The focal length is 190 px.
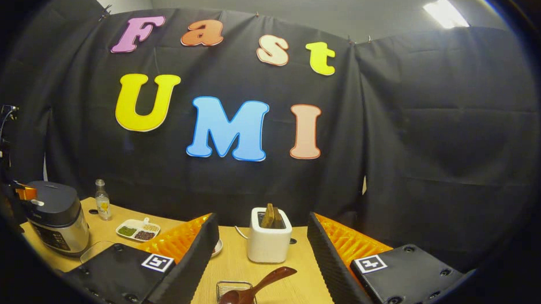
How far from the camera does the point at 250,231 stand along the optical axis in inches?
21.06

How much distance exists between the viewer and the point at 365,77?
97.4cm

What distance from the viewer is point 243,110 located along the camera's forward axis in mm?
847

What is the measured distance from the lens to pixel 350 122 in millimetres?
951

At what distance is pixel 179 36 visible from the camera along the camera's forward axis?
2.487 ft

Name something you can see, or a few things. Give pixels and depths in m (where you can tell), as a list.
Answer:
- rice cooker [56,216]
- wire chopstick holder [236,299]
- white toaster [270,238]: 0.479 m

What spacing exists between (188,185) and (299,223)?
597 millimetres

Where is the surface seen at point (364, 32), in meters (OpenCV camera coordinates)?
(0.932, -1.294, 1.250)

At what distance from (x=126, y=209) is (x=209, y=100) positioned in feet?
2.55

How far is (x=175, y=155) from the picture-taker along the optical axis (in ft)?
2.52

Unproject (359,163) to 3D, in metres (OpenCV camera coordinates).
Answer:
(0.473, 0.078, 0.906)

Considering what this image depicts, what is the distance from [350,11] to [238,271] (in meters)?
2.40

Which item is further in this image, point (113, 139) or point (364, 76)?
point (364, 76)

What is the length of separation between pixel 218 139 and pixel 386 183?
2.777 feet

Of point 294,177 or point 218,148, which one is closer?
point 218,148

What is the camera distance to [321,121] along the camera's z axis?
0.95m

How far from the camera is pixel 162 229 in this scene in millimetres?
612

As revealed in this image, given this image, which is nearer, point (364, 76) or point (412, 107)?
point (412, 107)
